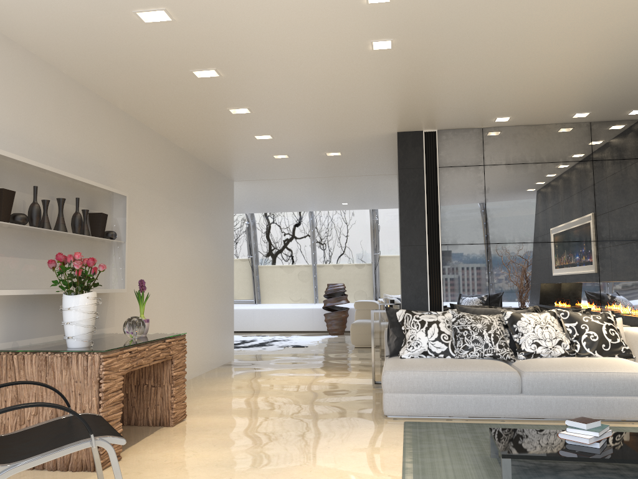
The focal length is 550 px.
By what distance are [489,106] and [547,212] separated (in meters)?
1.40

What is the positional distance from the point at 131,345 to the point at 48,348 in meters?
0.53

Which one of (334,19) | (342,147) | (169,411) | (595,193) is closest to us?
(334,19)

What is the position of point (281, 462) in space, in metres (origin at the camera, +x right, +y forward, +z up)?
(-0.25, 3.62, -1.46)

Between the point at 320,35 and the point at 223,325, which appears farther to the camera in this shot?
the point at 223,325

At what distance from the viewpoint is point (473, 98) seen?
17.2ft

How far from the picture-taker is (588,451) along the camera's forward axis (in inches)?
123

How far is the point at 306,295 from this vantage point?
14.4 m

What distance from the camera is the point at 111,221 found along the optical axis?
4.84 metres

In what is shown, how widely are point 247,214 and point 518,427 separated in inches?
400

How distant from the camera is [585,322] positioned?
17.4 ft

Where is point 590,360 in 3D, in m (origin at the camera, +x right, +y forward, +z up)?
(2.43, 4.93, -1.08)

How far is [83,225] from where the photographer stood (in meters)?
4.42

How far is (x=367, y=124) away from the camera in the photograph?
6032 mm

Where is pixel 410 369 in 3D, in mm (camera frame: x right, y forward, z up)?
(790, 4780, -1124)

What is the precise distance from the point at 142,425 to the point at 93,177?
2.18 metres

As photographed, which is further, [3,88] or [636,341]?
[636,341]

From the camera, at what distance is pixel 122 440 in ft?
8.68

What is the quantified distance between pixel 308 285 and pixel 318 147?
7755 millimetres

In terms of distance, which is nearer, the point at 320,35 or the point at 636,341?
the point at 320,35

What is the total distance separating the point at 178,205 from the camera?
678cm

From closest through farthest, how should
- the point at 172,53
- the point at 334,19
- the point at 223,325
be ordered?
the point at 334,19 → the point at 172,53 → the point at 223,325

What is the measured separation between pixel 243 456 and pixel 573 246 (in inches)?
164
